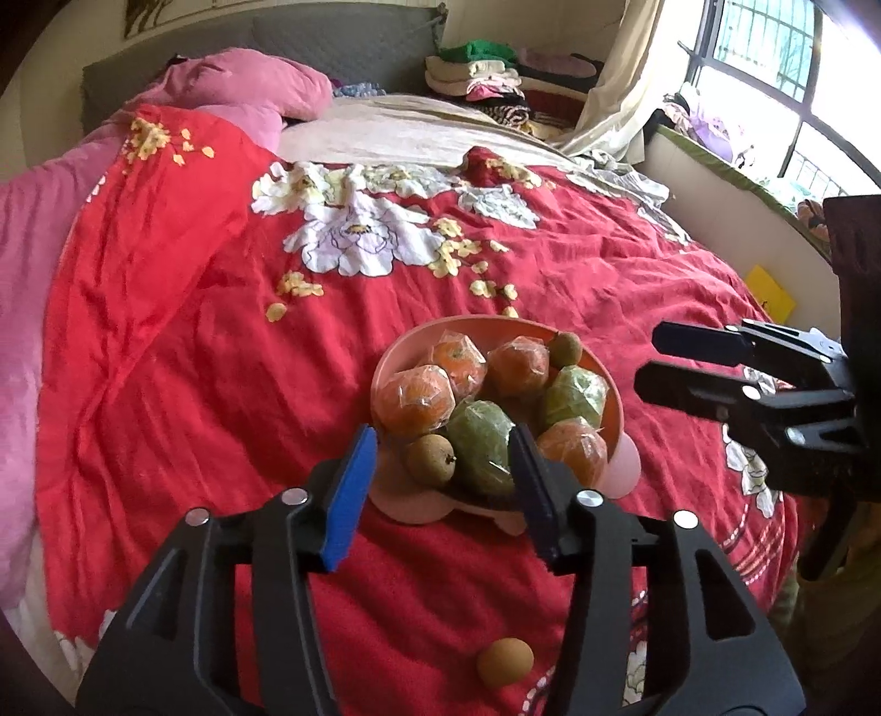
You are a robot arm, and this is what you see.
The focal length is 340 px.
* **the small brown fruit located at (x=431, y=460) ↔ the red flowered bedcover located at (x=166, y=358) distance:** 19.9 cm
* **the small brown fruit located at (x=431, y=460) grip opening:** 2.4 cm
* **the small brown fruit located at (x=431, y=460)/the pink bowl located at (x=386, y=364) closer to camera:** The small brown fruit
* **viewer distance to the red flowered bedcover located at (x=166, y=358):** 18.3 cm
